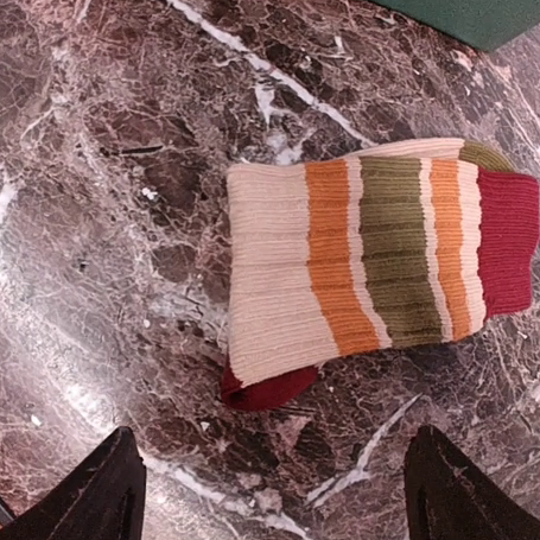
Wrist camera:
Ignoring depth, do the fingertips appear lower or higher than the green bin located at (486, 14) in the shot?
lower
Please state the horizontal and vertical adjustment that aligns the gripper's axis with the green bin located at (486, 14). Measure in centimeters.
right: 11.3 cm, then up: 13.8 cm
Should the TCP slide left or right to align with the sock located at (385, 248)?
right
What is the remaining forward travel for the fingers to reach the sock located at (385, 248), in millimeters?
roughly 91 mm
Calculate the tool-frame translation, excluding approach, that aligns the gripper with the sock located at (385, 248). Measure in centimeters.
right: 4.6 cm, then up: 2.4 cm
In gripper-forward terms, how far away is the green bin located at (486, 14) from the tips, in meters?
roughly 0.148 m
